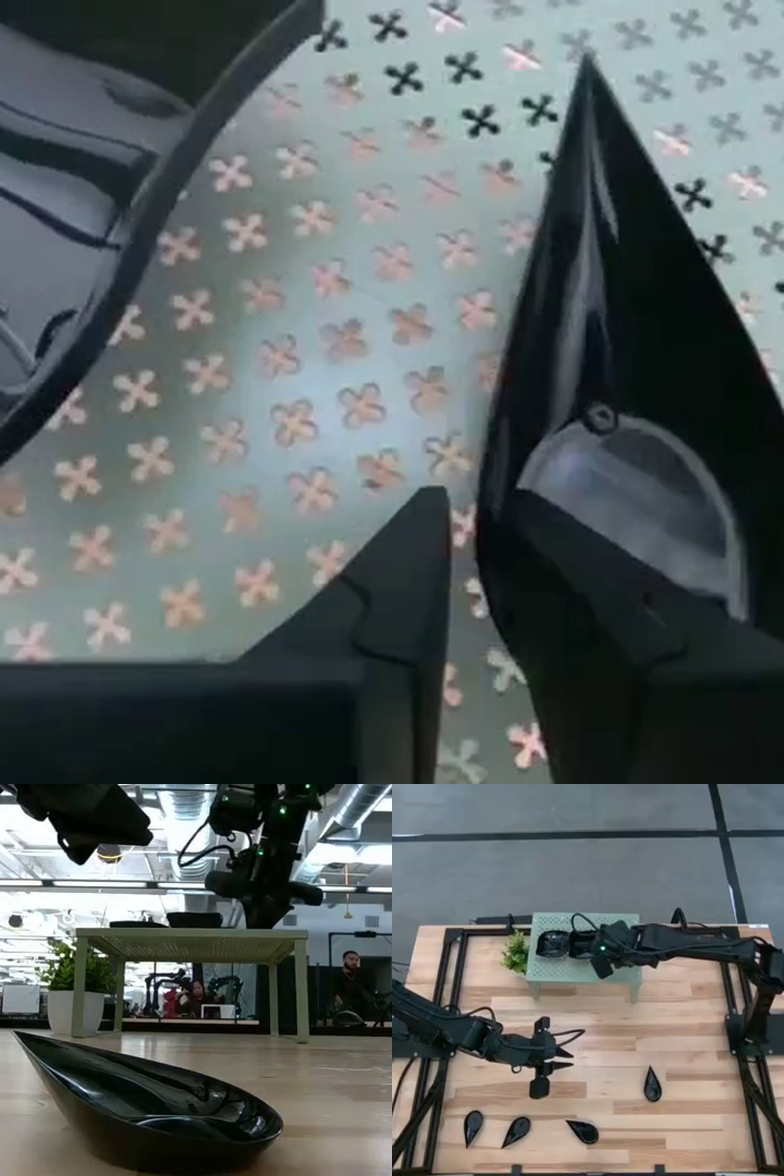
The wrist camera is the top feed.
Input: How far sideways must you move the gripper to be aligned with the teardrop dish at x=647, y=415?
Output: right 2.6 centimetres
Input: i need the depth for the teardrop dish at x=647, y=415
Output: 11.0 centimetres
Input: On the wrist camera, does the arm need to shift up or down to be pointed dead at the teardrop dish at x=647, y=415?
Output: up
